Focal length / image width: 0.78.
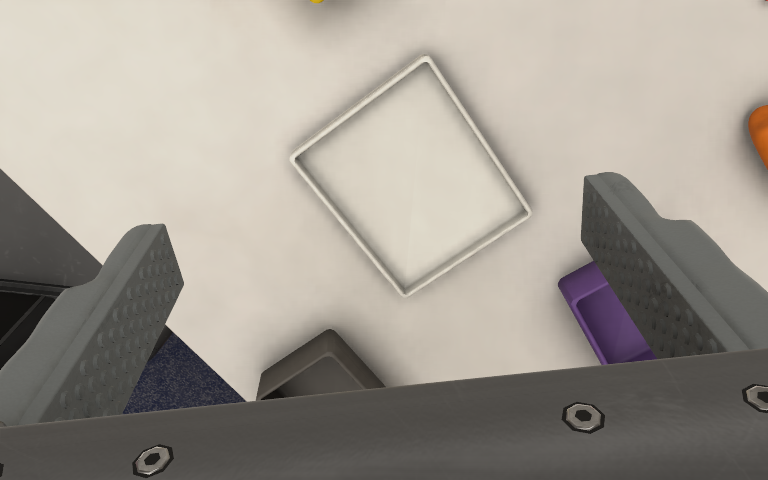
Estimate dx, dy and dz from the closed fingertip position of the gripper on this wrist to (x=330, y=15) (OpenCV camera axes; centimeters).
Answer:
(-2.7, -12.1, 16.7)

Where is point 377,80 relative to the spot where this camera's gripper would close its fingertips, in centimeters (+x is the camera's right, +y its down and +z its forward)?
(-0.2, -9.0, 18.3)

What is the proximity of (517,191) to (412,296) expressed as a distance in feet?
0.329

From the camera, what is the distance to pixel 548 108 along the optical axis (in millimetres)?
360

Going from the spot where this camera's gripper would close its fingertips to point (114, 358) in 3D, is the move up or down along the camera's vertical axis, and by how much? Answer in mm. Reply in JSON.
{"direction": "down", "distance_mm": 27}

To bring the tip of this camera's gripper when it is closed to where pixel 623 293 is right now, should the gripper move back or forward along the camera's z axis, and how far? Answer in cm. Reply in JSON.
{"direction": "back", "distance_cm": 2.8}

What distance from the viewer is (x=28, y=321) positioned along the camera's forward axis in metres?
0.837

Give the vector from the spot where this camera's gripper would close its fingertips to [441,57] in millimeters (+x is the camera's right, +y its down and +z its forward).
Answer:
(35, -102, 180)

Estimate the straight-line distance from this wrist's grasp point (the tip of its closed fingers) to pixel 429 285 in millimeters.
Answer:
245

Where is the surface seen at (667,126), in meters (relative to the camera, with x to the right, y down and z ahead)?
(0.174, -0.070, 0.369)

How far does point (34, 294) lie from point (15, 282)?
0.036 m

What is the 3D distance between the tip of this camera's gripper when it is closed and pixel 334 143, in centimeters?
20.3

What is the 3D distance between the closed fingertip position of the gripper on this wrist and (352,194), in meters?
0.210

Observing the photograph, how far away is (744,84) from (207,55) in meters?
0.316

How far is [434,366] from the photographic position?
1.415ft

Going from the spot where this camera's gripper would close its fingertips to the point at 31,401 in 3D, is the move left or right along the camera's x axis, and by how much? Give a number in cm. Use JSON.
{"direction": "left", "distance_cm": 5.8}

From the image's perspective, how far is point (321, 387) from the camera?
1.408 ft

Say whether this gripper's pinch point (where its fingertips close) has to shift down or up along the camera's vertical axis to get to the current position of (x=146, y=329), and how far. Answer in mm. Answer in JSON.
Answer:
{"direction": "down", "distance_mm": 24}

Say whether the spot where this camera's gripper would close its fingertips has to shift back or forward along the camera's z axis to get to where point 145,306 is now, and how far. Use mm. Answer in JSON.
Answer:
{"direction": "back", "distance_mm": 22}

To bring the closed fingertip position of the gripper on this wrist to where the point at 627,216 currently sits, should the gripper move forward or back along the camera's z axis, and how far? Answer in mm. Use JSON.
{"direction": "back", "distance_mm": 29}
